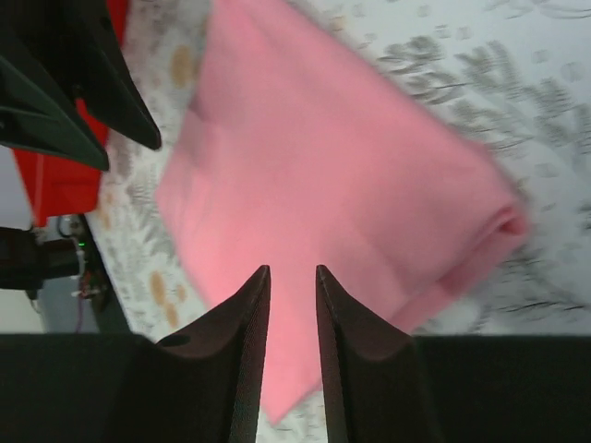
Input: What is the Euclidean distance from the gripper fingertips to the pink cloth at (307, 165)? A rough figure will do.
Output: 4 in
